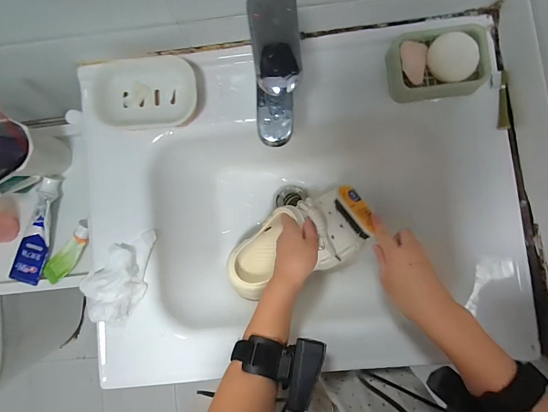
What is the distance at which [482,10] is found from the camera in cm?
43.6

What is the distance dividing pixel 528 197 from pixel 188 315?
0.518 metres

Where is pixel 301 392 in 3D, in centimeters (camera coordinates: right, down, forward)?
(2.8, 19.4, 33.2)

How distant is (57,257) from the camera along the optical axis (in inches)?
22.58

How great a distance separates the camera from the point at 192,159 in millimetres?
521

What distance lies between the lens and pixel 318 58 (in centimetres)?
48.2

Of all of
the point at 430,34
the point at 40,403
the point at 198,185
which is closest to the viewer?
the point at 430,34

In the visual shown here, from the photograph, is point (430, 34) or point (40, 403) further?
point (40, 403)

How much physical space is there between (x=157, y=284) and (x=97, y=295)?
0.081 metres

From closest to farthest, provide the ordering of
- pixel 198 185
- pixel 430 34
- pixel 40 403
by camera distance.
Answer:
pixel 430 34 → pixel 198 185 → pixel 40 403

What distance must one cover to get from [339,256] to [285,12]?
0.341 metres

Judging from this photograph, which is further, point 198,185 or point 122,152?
point 198,185

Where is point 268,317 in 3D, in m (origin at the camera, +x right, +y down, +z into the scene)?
(-0.006, 0.124, 0.354)

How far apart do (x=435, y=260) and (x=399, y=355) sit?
148 mm

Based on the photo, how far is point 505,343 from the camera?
1.444 ft

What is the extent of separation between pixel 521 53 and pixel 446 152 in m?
0.147

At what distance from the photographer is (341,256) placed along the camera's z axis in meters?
0.497

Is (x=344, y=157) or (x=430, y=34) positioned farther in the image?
(x=344, y=157)

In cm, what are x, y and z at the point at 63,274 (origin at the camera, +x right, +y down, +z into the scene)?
(-37.5, 12.1, 56.2)

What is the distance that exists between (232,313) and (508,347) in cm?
40.8

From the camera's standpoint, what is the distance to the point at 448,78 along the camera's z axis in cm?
42.6

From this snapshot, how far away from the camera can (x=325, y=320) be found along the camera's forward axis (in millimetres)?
502

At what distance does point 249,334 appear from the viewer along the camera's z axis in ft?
1.142
